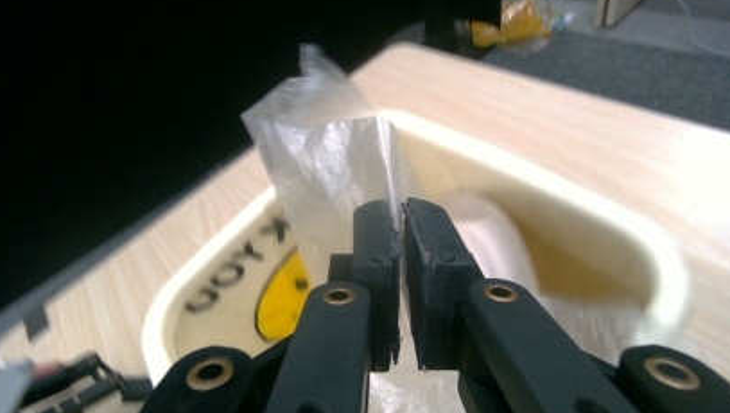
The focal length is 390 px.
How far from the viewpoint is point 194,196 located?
45.9cm

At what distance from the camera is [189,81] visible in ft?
3.628

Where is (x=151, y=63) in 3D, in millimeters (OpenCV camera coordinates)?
(-570, -381, 1024)

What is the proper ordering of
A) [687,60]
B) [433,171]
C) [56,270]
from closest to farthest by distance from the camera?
[433,171], [56,270], [687,60]

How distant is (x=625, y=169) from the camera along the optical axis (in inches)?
12.39

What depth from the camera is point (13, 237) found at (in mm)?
1017

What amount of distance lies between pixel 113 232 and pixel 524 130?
1.232 m

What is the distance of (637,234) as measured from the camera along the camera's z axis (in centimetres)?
12.7

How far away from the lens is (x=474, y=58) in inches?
63.14

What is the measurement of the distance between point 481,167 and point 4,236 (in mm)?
1301

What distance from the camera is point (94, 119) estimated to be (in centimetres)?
100.1

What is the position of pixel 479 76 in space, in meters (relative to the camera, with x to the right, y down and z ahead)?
(0.130, -0.148, 0.442)

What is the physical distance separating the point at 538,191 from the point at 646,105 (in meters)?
1.340

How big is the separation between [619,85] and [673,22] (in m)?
0.396

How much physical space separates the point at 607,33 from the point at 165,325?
1.785 metres

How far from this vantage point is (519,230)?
6.95 inches

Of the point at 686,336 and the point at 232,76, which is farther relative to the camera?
the point at 232,76

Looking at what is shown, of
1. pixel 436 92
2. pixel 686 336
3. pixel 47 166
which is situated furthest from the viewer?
pixel 47 166

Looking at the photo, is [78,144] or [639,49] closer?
[78,144]

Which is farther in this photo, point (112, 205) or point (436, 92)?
point (112, 205)

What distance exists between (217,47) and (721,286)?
1195 millimetres

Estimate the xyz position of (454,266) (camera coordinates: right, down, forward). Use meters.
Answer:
(0.018, 0.012, 0.077)

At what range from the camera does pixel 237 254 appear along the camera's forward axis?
189 mm
